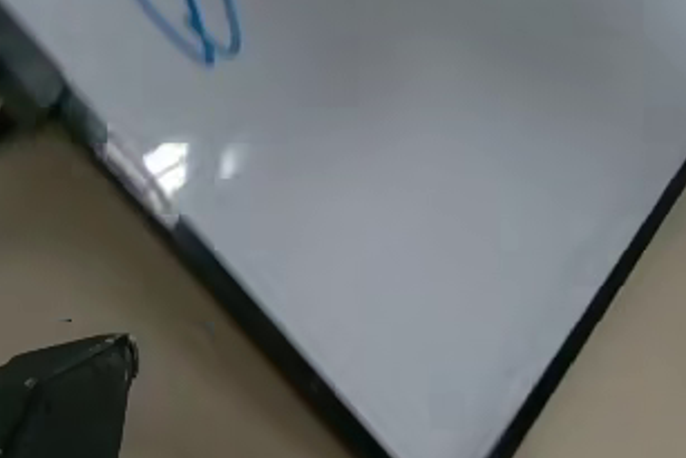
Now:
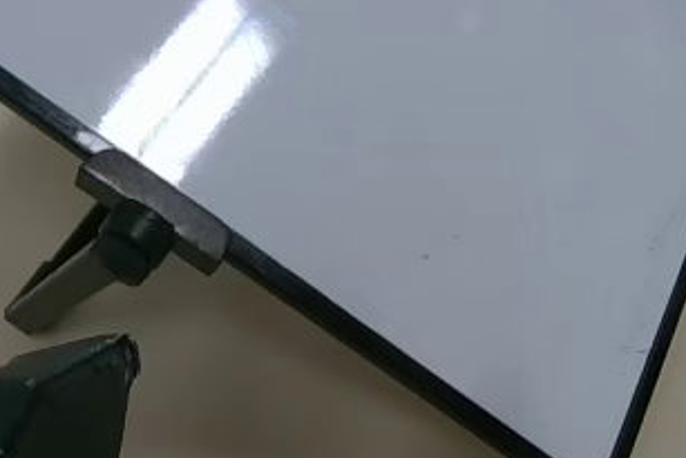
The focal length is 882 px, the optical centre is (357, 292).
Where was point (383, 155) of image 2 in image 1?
[276, 82]
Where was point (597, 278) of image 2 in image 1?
[493, 286]
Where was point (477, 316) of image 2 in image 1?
[344, 279]
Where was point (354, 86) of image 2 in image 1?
[262, 6]
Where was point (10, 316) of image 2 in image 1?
out of view
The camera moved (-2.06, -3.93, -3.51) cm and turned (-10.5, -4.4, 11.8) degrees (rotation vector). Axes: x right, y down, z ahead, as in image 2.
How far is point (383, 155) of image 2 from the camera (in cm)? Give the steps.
Same point in image 1: (276, 82)
Lens distortion: small
Corrected for the turn = (276, 82) rotated by (10.5, 4.4, -11.8) degrees = (280, -80)
Parallax in y = -80 - 155 = -235 px
Pixels from centre = -80 - 292 = -372 px
Depth = (focal length × move down - pixels from centre × move ahead) / parallax = (882 × (-3.93) - (-372) × (-3.51)) / (-235) = (-3466.26 - 1305.72) / (-235) = -4771.98 / (-235) = 20.3 cm
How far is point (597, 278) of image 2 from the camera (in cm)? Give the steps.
Same point in image 1: (493, 286)
Lens distortion: small
Corrected for the turn = (493, 286) rotated by (10.5, 4.4, -11.8) degrees = (545, 86)
Parallax in y = 86 - 278 = -192 px
Pixels from centre = 86 - 292 = -206 px
Depth = (focal length × move down - pixels from centre × move ahead) / parallax = (882 × (-3.93) - (-206) × (-3.51)) / (-192) = (-3466.26 - 723.06) / (-192) = -4189.32 / (-192) = 21.8 cm
